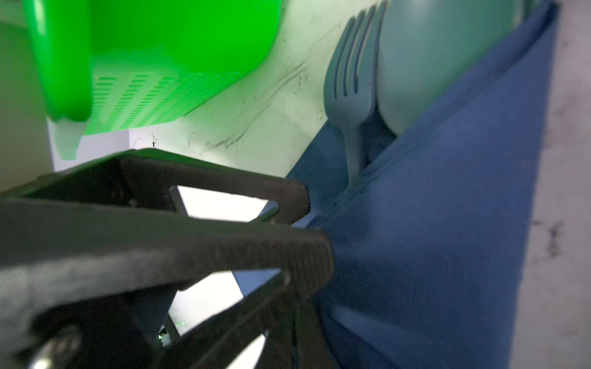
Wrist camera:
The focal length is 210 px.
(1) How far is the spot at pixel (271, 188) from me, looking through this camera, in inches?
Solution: 3.6 in.
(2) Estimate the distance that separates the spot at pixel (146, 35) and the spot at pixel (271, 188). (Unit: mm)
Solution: 77 mm.
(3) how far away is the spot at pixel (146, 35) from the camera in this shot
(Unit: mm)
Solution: 84 mm.
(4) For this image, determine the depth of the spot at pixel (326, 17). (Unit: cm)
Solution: 10.1 cm.
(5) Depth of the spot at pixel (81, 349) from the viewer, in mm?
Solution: 46 mm.
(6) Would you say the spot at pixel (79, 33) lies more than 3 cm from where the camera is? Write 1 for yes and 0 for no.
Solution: 1
